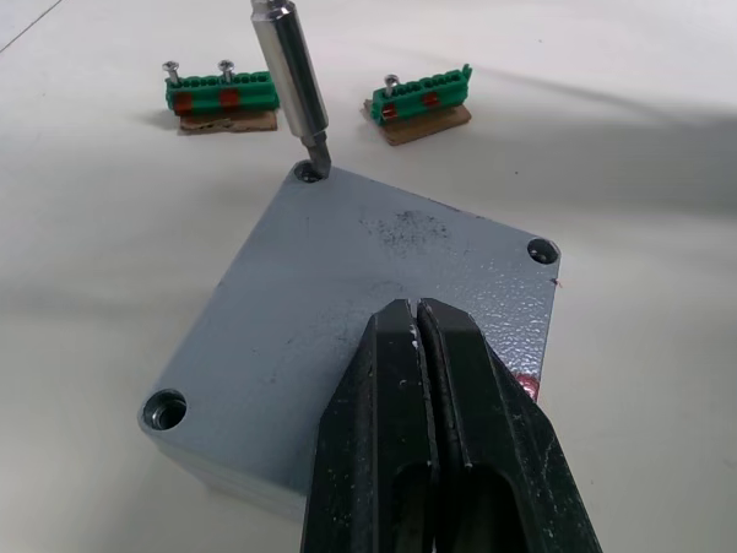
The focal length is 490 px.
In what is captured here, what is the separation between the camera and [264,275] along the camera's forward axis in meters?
0.109

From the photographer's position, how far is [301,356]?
0.099 metres

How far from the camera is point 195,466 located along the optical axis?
0.328 ft

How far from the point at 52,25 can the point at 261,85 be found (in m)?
0.125

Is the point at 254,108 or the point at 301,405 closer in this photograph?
the point at 301,405

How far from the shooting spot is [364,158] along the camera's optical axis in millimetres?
208

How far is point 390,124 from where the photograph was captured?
0.712 feet

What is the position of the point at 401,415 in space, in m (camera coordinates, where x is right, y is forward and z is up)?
(0.004, 0.062, -0.018)

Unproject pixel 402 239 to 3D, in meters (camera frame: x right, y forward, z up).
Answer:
(0.008, 0.118, 0.009)

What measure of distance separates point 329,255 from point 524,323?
0.047 metres

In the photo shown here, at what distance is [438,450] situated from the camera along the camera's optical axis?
6.3cm

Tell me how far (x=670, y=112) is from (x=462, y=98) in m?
0.119

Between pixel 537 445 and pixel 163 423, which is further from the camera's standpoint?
pixel 163 423

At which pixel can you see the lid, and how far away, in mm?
(369,303), 108 mm

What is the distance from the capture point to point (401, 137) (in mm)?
213

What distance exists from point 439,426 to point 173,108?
185 mm

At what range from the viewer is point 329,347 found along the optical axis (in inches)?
3.94

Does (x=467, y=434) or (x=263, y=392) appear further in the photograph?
(x=263, y=392)
